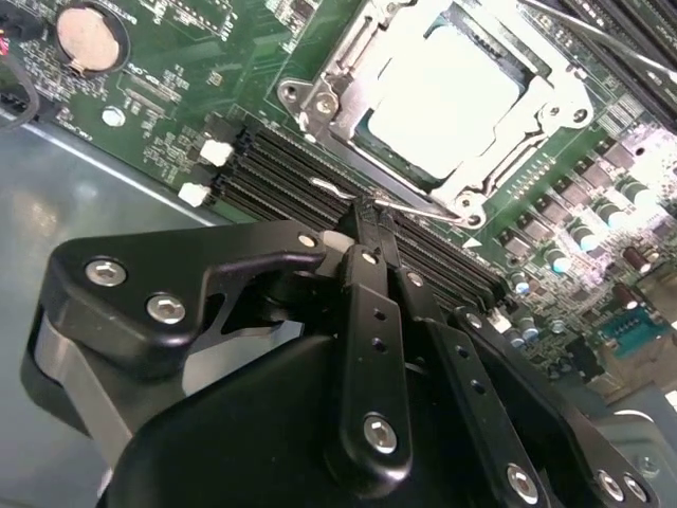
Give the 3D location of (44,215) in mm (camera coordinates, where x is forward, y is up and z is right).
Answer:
(172, 15, -121)

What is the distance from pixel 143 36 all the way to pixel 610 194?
0.631ft

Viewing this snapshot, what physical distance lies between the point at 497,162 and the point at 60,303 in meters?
0.150

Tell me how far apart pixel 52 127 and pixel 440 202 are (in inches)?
6.15

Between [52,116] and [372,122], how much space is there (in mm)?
121

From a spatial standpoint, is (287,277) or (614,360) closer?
(287,277)

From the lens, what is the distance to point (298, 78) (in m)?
0.152

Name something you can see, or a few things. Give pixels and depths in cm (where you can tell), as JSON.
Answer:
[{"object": "cpu cover", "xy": [534, 118], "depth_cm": 15.6}, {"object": "thin wire lever", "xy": [407, 210]}]

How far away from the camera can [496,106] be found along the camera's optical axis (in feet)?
0.489

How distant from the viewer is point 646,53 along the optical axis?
5.64 inches

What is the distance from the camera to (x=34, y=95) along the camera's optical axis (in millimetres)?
143

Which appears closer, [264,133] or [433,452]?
[433,452]

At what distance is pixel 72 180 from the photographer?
160 mm

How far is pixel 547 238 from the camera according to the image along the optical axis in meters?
0.187

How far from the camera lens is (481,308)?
0.201 meters

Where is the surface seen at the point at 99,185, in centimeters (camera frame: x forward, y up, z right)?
(16.2, 2.6, -9.2)

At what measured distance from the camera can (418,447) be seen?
71mm

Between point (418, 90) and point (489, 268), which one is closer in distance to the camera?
point (418, 90)
